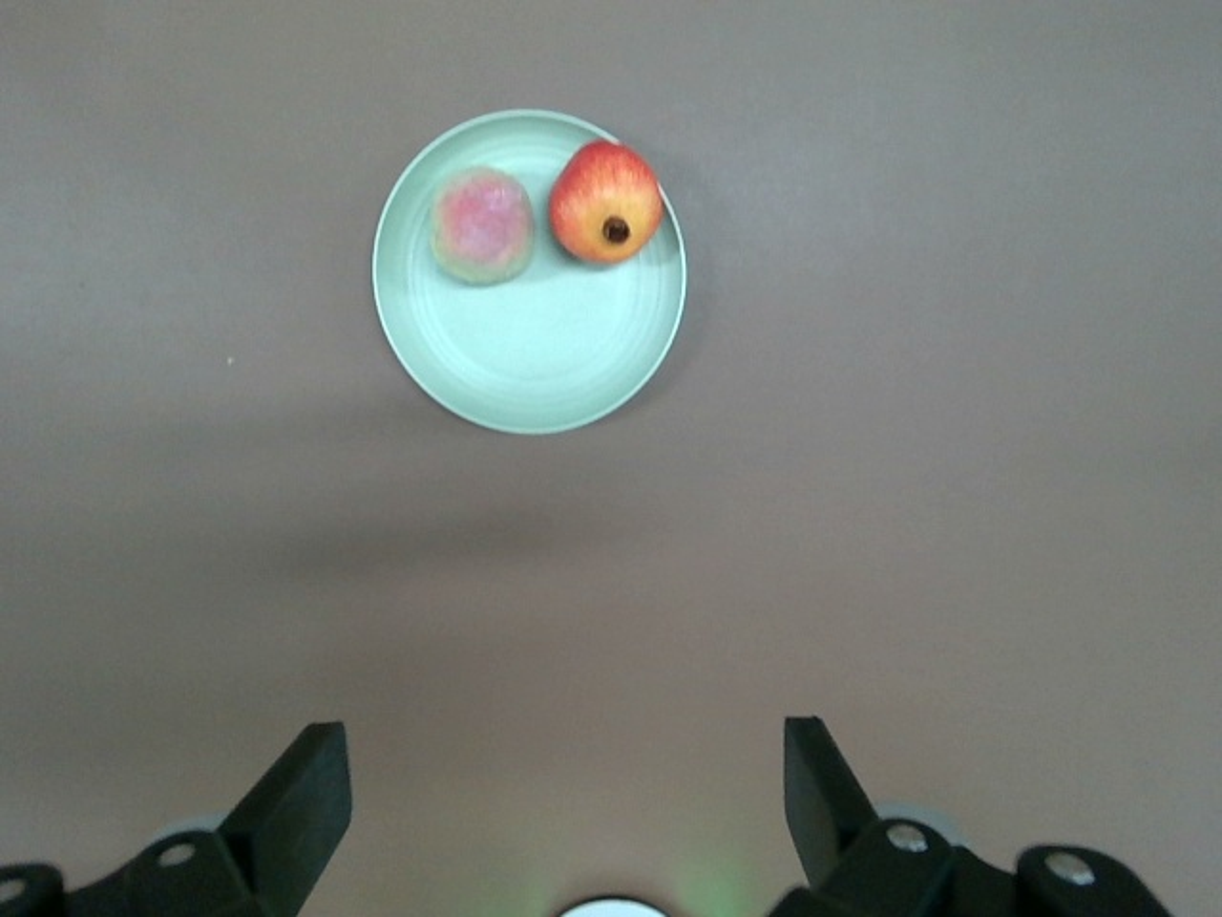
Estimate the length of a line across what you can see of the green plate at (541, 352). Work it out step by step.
Real span ≈ 22.6 cm
Edge pixels: (422, 151), (631, 396)
Span in the image = √((631 - 422)² + (396 - 151)²) = 322 px
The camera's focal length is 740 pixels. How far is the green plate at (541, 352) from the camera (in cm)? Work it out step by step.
Distance = focal length · real span / span in the image = 740 · 22.6 / 322 = 51.9 cm
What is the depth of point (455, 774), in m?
0.647
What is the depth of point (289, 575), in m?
0.604
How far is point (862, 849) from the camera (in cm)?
10.2
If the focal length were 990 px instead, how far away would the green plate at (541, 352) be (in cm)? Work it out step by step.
Distance = focal length · real span / span in the image = 990 · 22.6 / 322 = 69.5 cm
